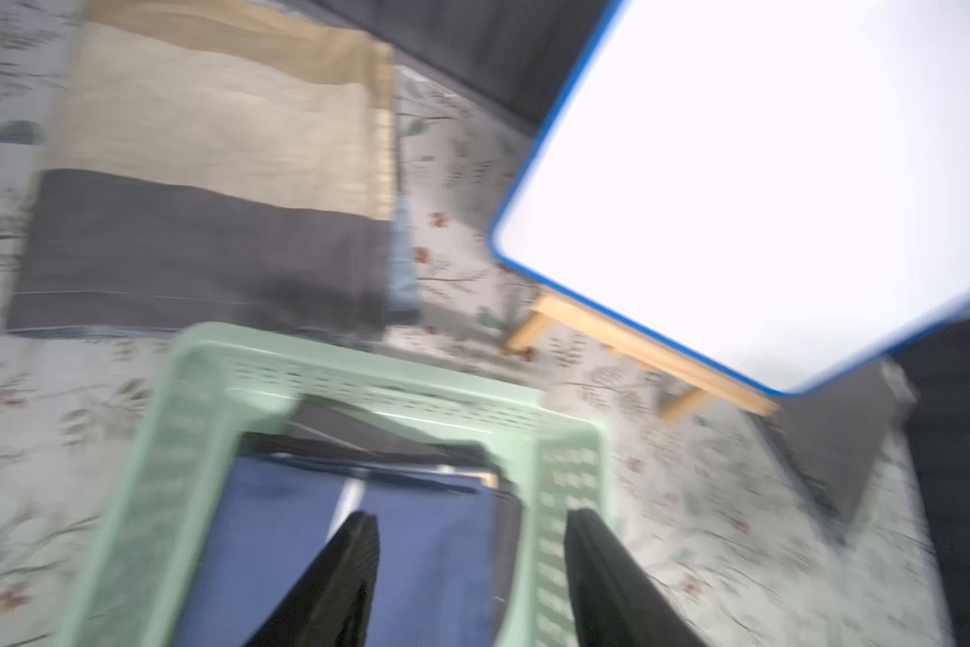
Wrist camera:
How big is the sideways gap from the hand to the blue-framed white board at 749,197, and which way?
Close to 6.4 in to the right.
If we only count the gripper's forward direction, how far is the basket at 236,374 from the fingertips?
That'd be 5.1 in.
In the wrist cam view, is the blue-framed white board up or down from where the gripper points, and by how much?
Moving 2.1 in up aligns it.
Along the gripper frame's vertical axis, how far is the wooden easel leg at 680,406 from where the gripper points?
For the arm to point straight at the wooden easel leg at 680,406, its up/down shift in the gripper frame is 5.4 in down.
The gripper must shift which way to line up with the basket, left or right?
Going by the photo, left.
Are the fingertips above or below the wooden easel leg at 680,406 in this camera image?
The fingertips appear below the wooden easel leg at 680,406 in the camera image.
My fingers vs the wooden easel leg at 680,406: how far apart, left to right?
Roughly 8.0 in to the right.
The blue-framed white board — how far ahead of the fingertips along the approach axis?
The blue-framed white board is 6.2 in ahead.
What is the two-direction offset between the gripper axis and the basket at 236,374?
The sideways and vertical offset from the gripper's axis to the basket at 236,374 is 5.7 in to the left and 1.7 in down.
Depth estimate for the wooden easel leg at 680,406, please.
The wooden easel leg at 680,406 sits about 13.7 in away.
